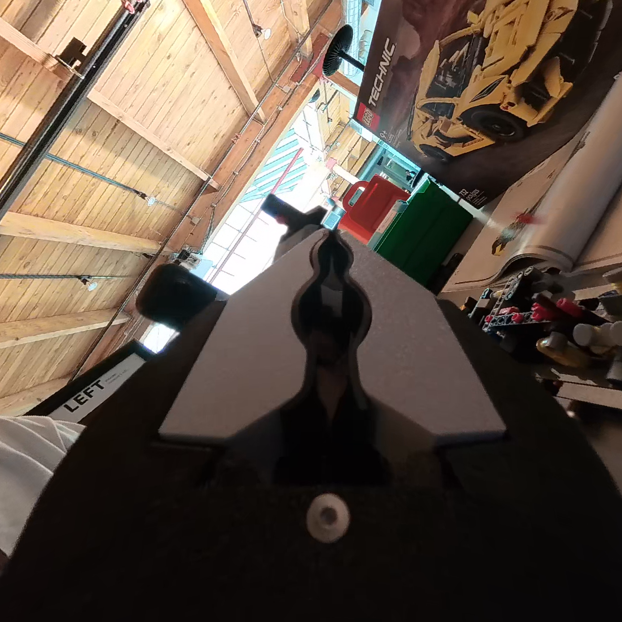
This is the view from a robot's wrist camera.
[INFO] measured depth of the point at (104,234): 167 in
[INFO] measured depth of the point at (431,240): 23 in
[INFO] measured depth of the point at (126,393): 3 in
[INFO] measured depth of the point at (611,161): 8 in
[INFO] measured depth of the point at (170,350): 3 in
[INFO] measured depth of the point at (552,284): 8 in
